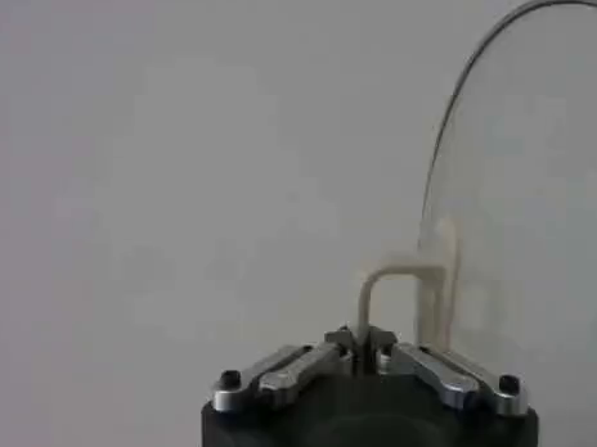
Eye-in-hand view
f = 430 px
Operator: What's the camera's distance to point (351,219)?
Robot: About 506mm
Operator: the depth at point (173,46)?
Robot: About 506mm
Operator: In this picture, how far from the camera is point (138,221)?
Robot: About 553mm
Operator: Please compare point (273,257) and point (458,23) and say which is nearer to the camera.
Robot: Point (458,23)
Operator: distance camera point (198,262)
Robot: About 547mm
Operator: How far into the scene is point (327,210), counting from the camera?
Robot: About 508mm
